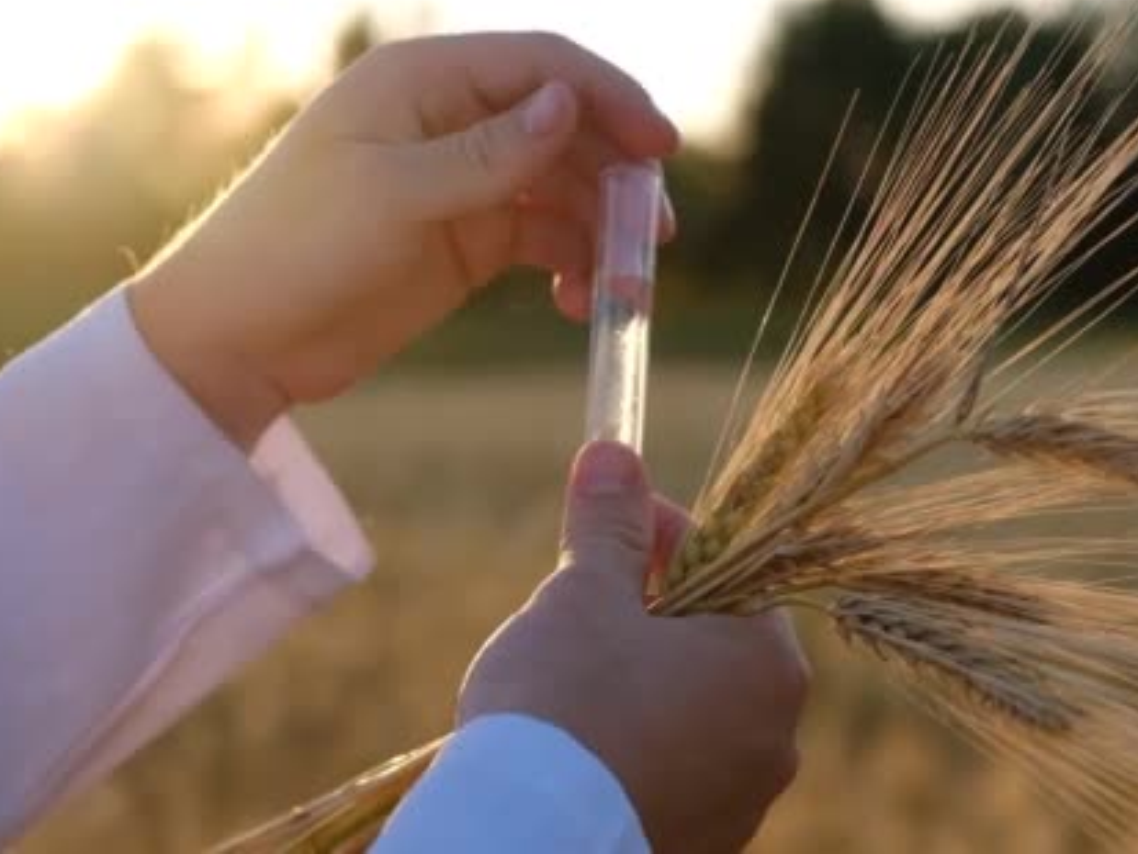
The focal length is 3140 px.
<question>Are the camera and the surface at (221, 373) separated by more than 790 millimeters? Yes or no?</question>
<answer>Yes</answer>
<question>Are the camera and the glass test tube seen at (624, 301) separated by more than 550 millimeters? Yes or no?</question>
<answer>Yes</answer>
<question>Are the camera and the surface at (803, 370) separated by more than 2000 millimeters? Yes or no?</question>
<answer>No</answer>
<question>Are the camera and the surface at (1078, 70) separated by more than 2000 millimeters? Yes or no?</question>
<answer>No</answer>
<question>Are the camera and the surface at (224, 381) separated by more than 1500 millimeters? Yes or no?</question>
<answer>No</answer>
